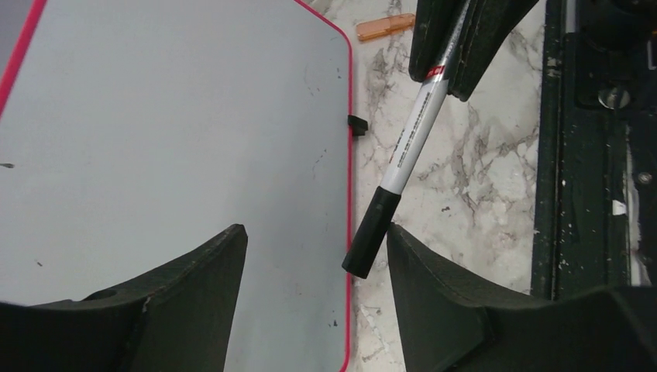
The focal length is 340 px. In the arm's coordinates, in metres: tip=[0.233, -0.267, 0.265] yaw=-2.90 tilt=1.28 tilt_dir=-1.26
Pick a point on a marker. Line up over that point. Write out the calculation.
Marker: pixel (370, 232)
Where the gripper would land: (376, 290)
Gap right in the picture ≈ 0.026 m
Gap up in the picture ≈ -0.004 m
Picture right, in the arm's axes = (cos(yaw), sin(yaw)) = (cos(-2.90), sin(-2.90)) = (-0.971, -0.239)
Picture up, in the arm's axes = (-sin(yaw), cos(yaw)) = (0.239, -0.971)
Move = gap right · picture right + gap up · picture up = 0.026 · (-0.971, -0.239) + (-0.004) · (0.239, -0.971) = (-0.026, -0.002) m
Target = tip + move = (0.233, -0.267) + (-0.026, -0.002) = (0.207, -0.269) m
Length of the move = √((-0.026)² + (-0.002)²) = 0.026 m
Lined up before the move (within 0.02 m)? 0.026 ≥ 0.02, so no
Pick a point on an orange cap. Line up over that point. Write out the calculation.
Orange cap: pixel (375, 29)
Where the gripper would land: (376, 290)
Gap right in the picture ≈ 0.024 m
Gap up in the picture ≈ 0.355 m
Picture right, in the arm's axes = (cos(yaw), sin(yaw)) = (cos(-2.90), sin(-2.90)) = (-0.971, -0.239)
Picture up, in the arm's axes = (-sin(yaw), cos(yaw)) = (0.239, -0.971)
Move = gap right · picture right + gap up · picture up = 0.024 · (-0.971, -0.239) + 0.355 · (0.239, -0.971) = (0.062, -0.350) m
Target = tip + move = (0.233, -0.267) + (0.062, -0.350) = (0.295, -0.617) m
Length of the move = √(0.062² + (-0.350)²) = 0.355 m
Lined up before the move (within 0.02 m)? 0.355 ≥ 0.02, so no
